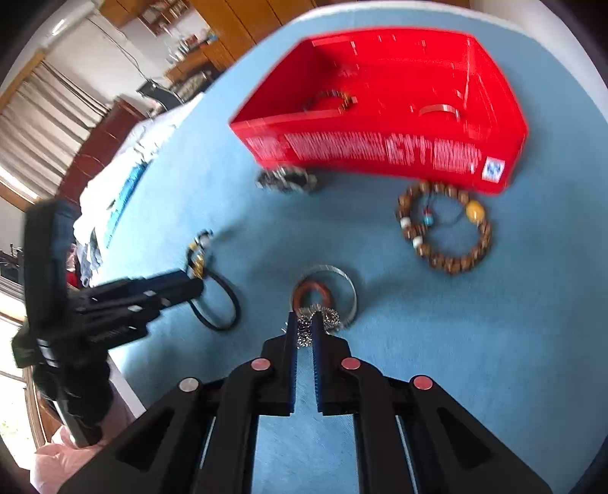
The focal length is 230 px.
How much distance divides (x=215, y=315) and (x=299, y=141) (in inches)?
6.46

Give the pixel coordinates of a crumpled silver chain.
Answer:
(305, 330)

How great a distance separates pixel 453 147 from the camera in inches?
4.63

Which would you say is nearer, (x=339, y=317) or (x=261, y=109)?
(x=339, y=317)

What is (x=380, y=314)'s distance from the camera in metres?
0.14

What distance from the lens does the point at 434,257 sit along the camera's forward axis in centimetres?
13.5

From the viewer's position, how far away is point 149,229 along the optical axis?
0.29 m

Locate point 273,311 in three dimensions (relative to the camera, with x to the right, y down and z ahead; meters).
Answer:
(-0.024, 0.040, 0.172)

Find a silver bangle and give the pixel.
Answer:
[334,279]

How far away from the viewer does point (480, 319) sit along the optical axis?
11.5 cm

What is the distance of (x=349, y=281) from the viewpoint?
0.16 m

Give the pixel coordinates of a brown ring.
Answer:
(311, 292)

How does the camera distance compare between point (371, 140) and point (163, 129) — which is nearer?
point (371, 140)

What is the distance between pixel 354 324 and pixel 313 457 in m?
0.10

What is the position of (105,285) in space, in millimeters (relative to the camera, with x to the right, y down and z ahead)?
(-186, 25, 157)

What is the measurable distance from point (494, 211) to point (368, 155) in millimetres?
110

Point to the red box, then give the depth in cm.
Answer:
(380, 148), 15.0 cm

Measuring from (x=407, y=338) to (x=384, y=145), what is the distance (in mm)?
132

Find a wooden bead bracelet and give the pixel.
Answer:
[444, 227]

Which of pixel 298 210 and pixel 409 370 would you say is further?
pixel 298 210

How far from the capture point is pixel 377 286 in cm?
15.0

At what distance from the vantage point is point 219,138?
0.30m
